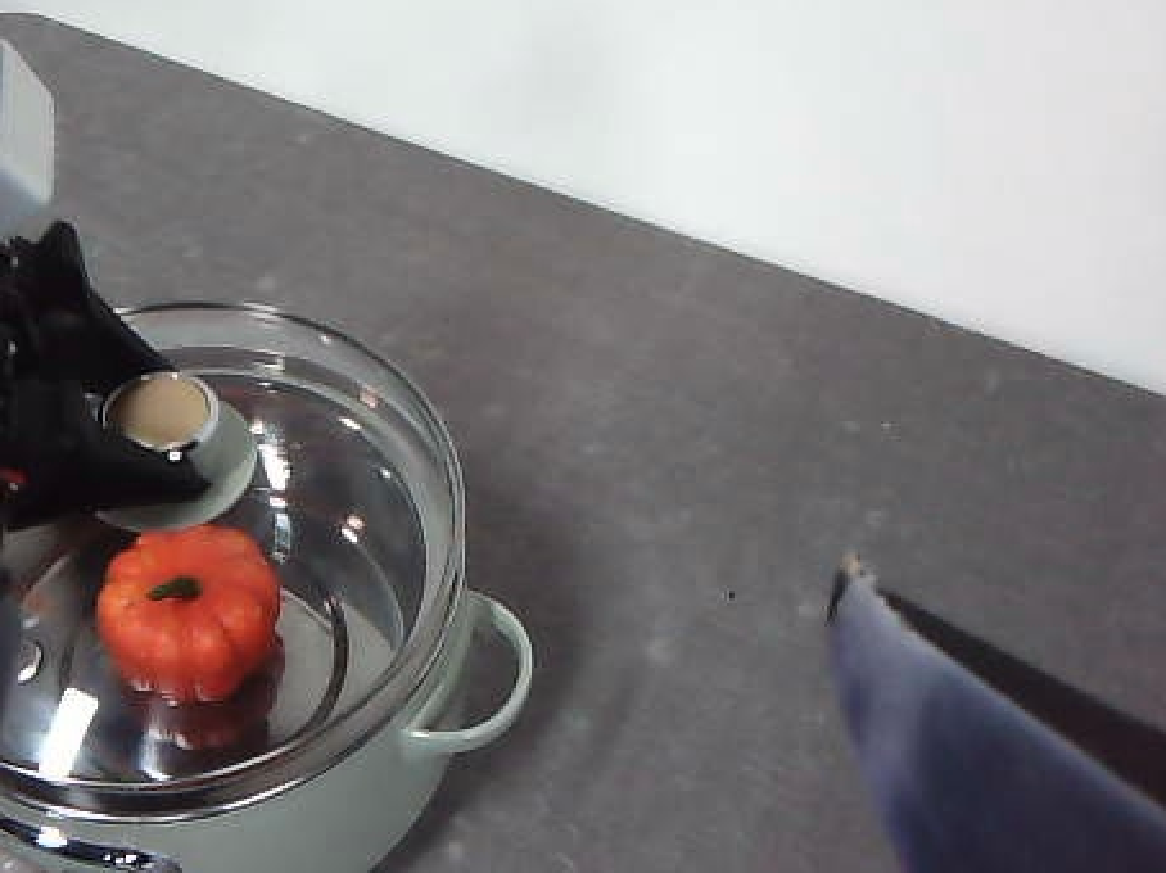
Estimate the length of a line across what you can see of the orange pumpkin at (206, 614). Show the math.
Actual size ≈ 7.6 cm
Edge pixels: (98, 614), (276, 614)
Size in the image = 276 - 98 = 178 px
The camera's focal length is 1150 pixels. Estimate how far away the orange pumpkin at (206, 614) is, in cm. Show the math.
Depth = focal length × actual size / size in the image = 1150 × 7.6 / 178 = 49.1 cm
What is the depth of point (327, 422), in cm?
54.0
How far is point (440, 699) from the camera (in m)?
0.455
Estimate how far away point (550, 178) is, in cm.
89.1
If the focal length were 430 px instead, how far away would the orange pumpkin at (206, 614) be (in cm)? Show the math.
Depth = focal length × actual size / size in the image = 430 × 7.6 / 178 = 18.4 cm
